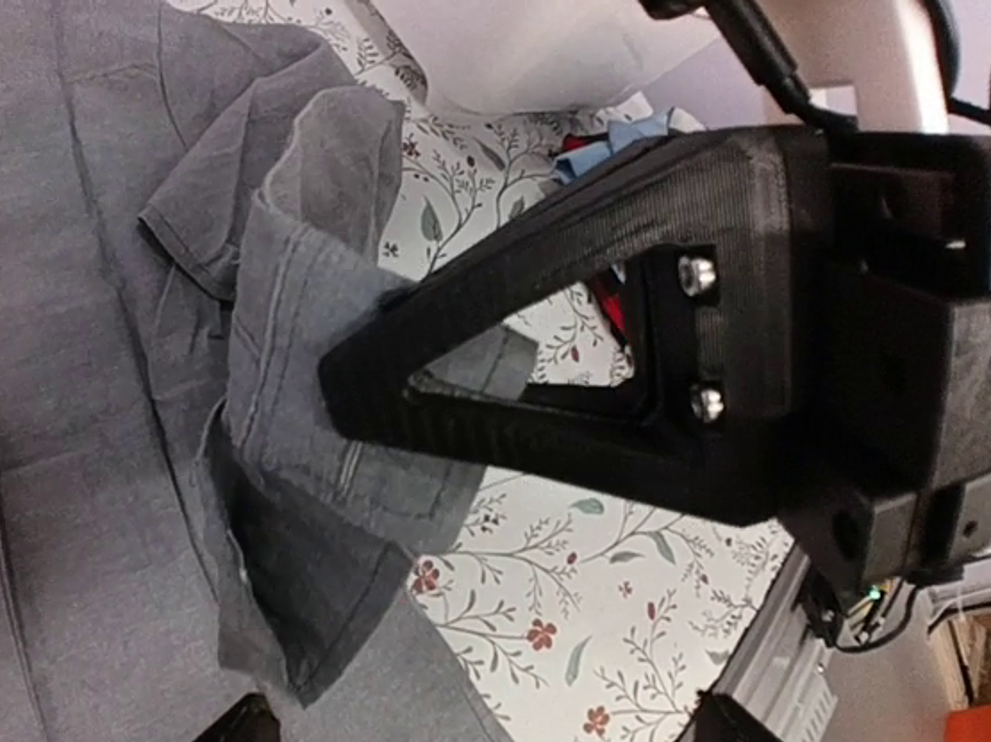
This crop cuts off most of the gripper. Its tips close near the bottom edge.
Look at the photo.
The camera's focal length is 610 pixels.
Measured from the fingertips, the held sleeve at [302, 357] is 72 mm away.
